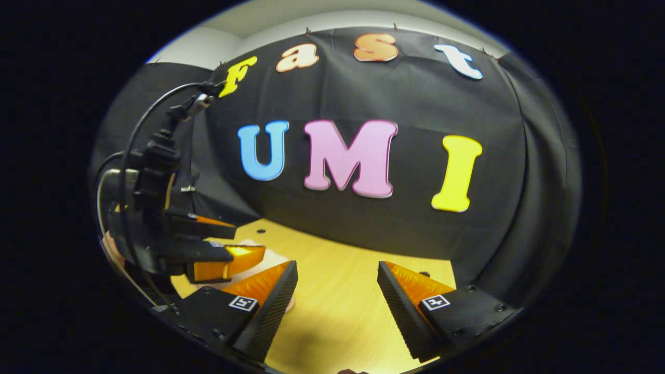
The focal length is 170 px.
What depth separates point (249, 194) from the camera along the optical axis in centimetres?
86.7

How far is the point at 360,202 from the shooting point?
2.142ft

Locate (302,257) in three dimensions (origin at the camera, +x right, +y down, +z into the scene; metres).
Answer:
(-0.136, 0.324, 0.659)

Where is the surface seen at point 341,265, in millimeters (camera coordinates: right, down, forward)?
(30, 340, 620)

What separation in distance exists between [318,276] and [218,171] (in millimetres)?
920

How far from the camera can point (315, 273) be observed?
56.1 cm

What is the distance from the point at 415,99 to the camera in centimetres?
48.1

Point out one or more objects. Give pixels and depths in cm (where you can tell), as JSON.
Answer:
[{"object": "table", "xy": [332, 312], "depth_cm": 36.8}, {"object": "suitcase", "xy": [276, 259]}]

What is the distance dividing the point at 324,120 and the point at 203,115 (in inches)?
34.93

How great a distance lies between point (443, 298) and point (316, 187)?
0.660m

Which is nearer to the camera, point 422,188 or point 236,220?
point 422,188

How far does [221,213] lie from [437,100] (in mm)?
1329

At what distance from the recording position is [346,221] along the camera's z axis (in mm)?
707

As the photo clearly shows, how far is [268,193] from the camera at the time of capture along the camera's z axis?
810 millimetres

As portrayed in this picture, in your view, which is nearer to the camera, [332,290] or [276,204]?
[332,290]

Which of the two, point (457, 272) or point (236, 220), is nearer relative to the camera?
point (457, 272)

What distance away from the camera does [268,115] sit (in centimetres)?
68.7

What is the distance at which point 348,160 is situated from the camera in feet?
2.031
